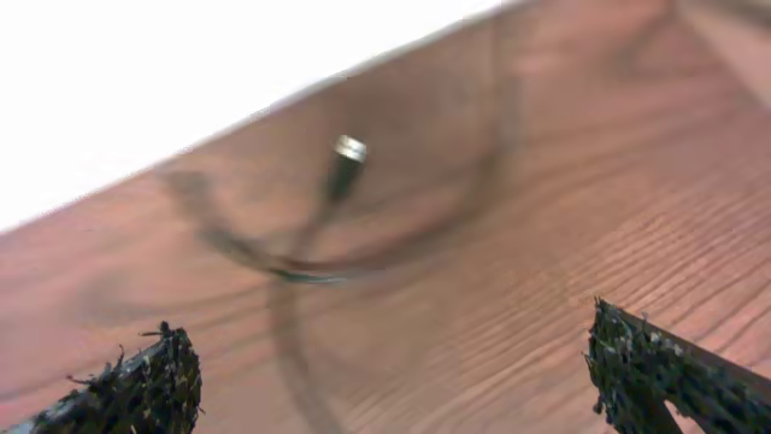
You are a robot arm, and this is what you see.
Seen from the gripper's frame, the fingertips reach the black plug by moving 2.0 cm to the left, 0.9 cm up and 16.1 cm forward.
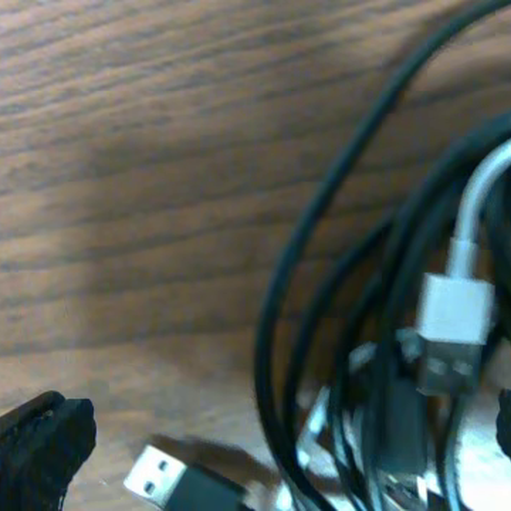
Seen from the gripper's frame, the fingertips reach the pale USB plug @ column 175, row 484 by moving 3.1 cm to the left, 3.6 cm down and 1.2 cm forward.
